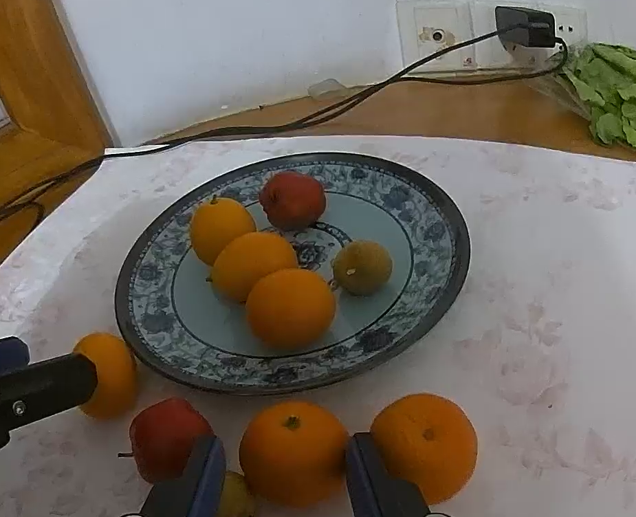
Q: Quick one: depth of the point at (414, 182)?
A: About 23.1 cm from the camera.
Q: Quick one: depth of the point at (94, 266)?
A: About 25.2 cm from the camera.
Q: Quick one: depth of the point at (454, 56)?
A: About 42.7 cm from the camera.
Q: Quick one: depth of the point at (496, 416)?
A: About 13.8 cm from the camera.
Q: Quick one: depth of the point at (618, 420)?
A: About 12.5 cm from the camera.
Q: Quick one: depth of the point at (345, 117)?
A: About 37.3 cm from the camera.
